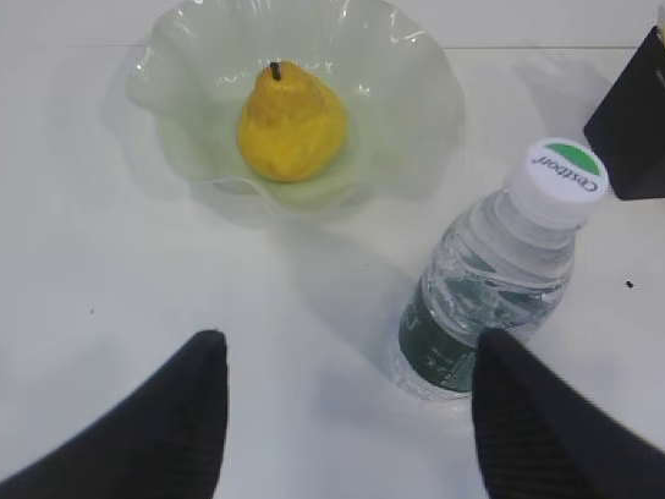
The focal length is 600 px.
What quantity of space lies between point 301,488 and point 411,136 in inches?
9.35

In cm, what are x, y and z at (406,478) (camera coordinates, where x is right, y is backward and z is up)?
(3.9, -32.3, -11.9)

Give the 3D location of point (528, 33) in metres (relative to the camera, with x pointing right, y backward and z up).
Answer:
(0.179, -0.539, 0.197)

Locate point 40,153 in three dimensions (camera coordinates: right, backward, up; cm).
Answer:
(-19.3, -40.1, 6.4)

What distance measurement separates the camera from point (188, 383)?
96 mm

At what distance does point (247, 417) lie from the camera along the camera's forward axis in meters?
0.329

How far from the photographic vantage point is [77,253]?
14.43 inches

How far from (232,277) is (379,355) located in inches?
3.96

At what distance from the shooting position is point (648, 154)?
411 millimetres

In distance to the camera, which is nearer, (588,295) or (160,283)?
(160,283)

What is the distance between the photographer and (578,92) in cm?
50.5

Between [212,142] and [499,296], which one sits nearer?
[499,296]

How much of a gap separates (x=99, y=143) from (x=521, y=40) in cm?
36.9

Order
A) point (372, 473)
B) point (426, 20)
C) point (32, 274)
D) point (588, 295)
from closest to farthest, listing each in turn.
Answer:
point (372, 473) < point (32, 274) < point (588, 295) < point (426, 20)

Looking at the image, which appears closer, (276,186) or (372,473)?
(372,473)

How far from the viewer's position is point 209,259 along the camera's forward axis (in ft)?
1.233

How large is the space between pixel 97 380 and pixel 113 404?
1.6 centimetres

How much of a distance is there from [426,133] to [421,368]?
170mm

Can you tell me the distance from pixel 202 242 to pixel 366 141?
0.471 ft

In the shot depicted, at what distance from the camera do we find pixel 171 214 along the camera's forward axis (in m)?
0.390

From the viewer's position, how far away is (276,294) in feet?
1.212

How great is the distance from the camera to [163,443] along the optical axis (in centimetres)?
8.4

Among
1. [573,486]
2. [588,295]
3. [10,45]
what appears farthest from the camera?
[10,45]
